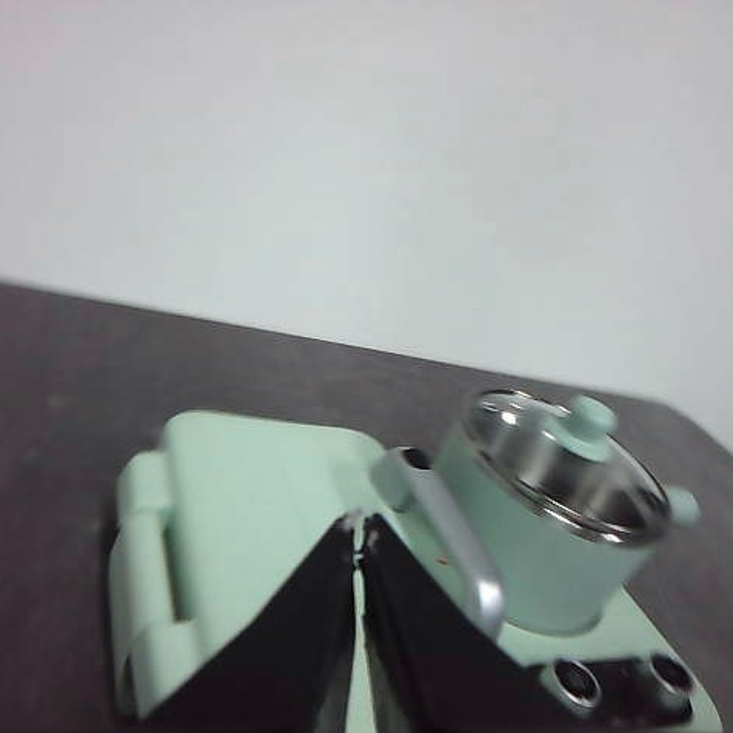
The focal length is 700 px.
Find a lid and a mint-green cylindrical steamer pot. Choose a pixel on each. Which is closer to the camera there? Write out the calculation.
Lid: pixel (555, 455), depth ≈ 47.9 cm
Mint-green cylindrical steamer pot: pixel (568, 515), depth ≈ 42.1 cm
Comparison: 42.1 < 47.9
Answer: mint-green cylindrical steamer pot
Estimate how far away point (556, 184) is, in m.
0.858
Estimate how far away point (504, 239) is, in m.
0.877
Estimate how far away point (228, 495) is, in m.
0.406
